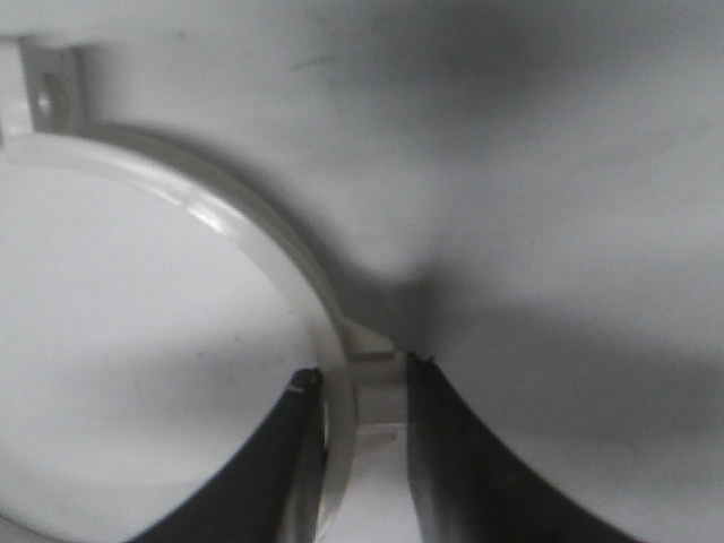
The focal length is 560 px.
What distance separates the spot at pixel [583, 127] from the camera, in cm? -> ~12.0 cm
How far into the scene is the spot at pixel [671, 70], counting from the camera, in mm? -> ~117 mm
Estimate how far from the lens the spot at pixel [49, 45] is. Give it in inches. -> ~4.6 in
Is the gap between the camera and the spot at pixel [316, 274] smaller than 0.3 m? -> Yes
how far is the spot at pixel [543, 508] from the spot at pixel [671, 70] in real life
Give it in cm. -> ~9.5 cm
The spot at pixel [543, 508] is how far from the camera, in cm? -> ~6.6 cm
